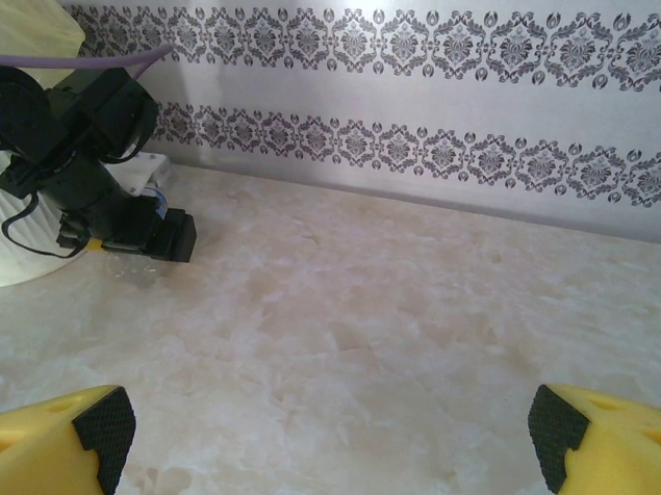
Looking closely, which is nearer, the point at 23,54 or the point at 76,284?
the point at 23,54

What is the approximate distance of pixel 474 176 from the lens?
1.763 ft

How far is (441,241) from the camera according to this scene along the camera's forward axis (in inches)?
20.17

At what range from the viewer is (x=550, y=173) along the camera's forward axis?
1.639 ft

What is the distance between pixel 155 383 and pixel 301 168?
0.369 m

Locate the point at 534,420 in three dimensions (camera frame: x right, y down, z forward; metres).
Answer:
(0.047, 0.040, 0.093)

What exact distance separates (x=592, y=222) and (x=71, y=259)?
670 mm

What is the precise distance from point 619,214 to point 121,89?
22.39 inches

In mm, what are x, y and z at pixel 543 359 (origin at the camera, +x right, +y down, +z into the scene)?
(200, 105, 380)

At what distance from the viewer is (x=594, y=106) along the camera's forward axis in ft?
1.439

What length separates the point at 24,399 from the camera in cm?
38.2

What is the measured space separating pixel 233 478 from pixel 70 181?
0.277 meters

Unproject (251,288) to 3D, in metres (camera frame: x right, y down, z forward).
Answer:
(-0.091, 0.047, 0.472)

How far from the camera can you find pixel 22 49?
0.379m

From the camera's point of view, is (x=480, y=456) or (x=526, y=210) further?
(x=526, y=210)

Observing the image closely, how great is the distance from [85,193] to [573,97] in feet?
1.634

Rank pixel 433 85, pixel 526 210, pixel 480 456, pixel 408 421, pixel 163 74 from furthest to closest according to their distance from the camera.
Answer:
pixel 163 74 > pixel 526 210 > pixel 433 85 > pixel 408 421 > pixel 480 456

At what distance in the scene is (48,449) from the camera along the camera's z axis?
0.067 metres

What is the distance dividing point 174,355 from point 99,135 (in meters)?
0.217

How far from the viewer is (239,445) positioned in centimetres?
33.8

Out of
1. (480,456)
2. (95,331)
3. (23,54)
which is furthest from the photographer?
(95,331)

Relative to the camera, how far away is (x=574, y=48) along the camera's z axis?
0.412 meters

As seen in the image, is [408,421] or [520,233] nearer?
[408,421]
